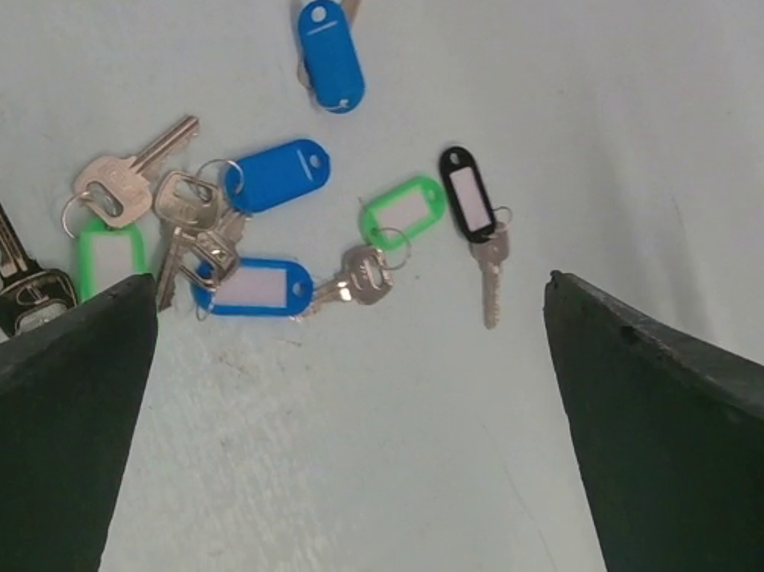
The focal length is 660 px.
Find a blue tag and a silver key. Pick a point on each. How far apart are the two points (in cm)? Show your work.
Blue tag: pixel (284, 170), depth ≈ 26.1 cm
Silver key: pixel (119, 178), depth ≈ 22.9 cm
Offset across the image ≈ 5.5 cm
Depth offset = 26.1 - 22.9 = 3.2 cm
Total distance = √(offset across the image² + depth offset²) = √(5.5² + 3.2²) = 6.4 cm
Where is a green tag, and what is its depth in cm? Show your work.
Pixel: (409, 208)
Opposite edges: (390, 190), (415, 235)
Size in pixels = √((415 - 390)² + (235 - 190)²) = 51 px
True size ≈ 2.4 cm
Depth = focal length · true size / size in pixels = 660 · 2.4 / 51 = 31.1 cm
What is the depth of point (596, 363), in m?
0.117
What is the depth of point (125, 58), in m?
0.236
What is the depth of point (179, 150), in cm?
24.3
